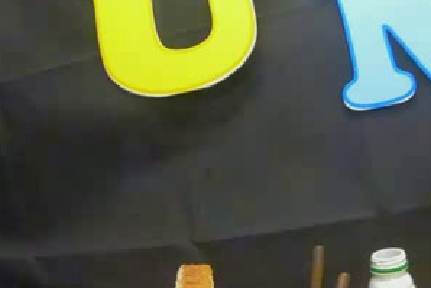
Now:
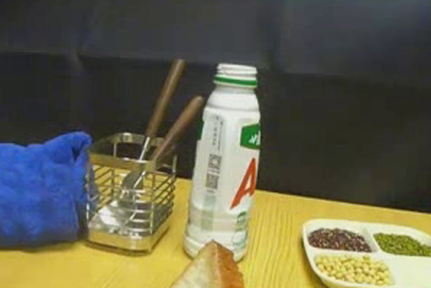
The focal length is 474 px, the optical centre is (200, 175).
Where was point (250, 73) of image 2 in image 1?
[400, 258]
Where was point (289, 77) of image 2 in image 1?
[396, 217]
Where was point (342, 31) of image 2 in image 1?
[426, 156]
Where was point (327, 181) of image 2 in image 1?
out of view
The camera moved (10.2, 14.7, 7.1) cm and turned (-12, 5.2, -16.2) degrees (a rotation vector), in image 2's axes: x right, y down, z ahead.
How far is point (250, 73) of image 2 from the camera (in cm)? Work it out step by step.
In image 1: (400, 258)
Lens distortion: too large to triangulate
Estimated depth ≈ 41.2 cm
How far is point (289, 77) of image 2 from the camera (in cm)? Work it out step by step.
In image 1: (396, 217)
Lens distortion: too large to triangulate
Estimated depth ≈ 64.3 cm
